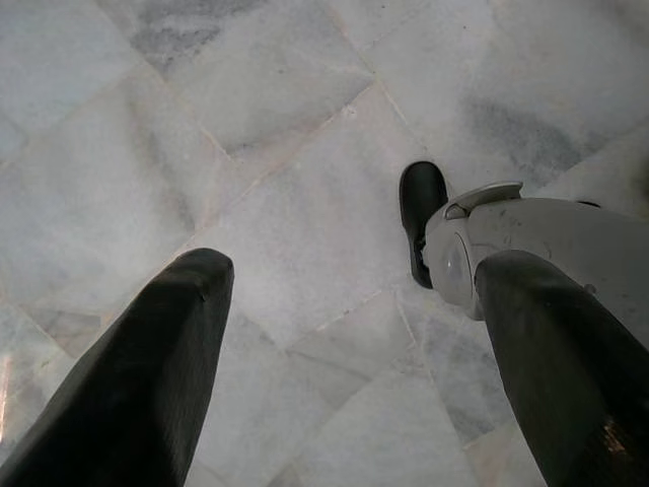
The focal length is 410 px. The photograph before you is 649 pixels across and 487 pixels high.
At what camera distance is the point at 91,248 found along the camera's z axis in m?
0.66

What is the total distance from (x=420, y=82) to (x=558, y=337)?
58.4 centimetres

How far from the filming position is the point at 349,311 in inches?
25.63

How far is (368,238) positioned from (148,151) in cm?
36.8

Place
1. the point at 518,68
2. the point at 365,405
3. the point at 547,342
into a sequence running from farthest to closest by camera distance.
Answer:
the point at 365,405, the point at 518,68, the point at 547,342

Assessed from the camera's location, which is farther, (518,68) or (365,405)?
(365,405)

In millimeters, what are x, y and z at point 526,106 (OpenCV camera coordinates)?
(285, -196, 585)

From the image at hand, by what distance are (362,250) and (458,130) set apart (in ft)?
0.74

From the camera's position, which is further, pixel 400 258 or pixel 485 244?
pixel 400 258

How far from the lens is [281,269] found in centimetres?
65.0

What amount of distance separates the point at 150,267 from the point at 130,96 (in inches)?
10.48

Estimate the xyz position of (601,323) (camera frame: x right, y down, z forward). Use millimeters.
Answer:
(45, 13, 67)

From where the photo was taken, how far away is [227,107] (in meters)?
0.61

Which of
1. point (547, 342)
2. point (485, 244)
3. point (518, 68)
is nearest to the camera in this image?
point (547, 342)

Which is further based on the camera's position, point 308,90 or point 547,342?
point 308,90

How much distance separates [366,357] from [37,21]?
71.8 cm

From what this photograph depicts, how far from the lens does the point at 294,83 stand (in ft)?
1.97

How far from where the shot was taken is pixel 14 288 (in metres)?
0.68

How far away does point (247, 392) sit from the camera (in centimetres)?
69.0

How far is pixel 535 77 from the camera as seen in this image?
22.72 inches

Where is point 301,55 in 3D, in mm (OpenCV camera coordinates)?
(-40, -272, 592)

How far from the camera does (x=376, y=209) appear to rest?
0.63 m

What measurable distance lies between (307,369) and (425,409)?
0.678ft
